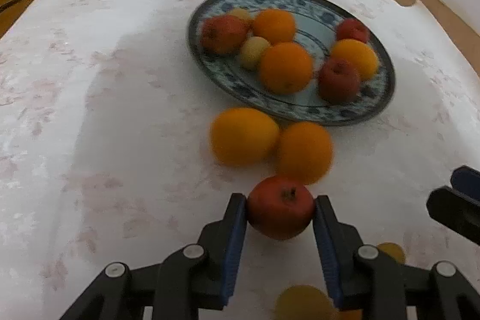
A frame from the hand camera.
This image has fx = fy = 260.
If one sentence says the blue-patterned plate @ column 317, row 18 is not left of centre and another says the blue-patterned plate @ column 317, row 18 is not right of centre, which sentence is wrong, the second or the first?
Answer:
the second
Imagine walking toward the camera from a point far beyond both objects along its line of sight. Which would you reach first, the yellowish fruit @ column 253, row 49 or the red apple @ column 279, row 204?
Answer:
the yellowish fruit
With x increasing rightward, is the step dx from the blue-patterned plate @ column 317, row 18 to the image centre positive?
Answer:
no
